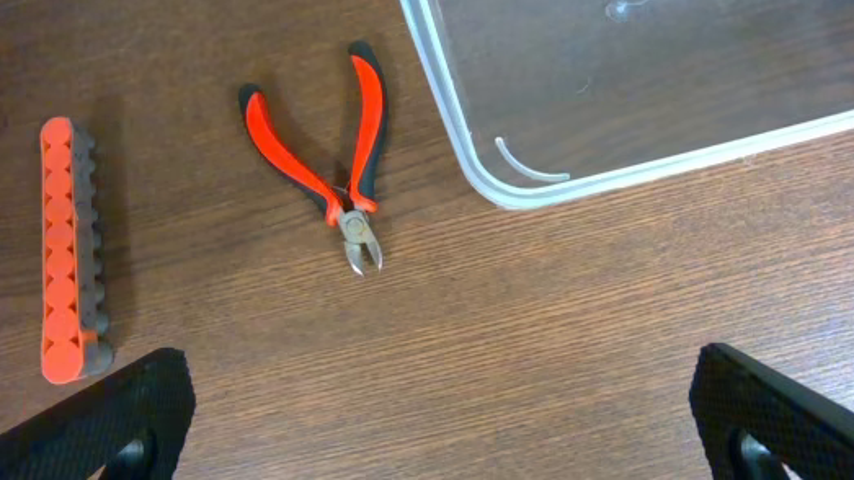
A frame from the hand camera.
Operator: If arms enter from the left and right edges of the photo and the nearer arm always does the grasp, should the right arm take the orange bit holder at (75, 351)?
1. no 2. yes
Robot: 1
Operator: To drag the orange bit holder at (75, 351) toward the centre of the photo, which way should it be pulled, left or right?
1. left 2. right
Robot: 2
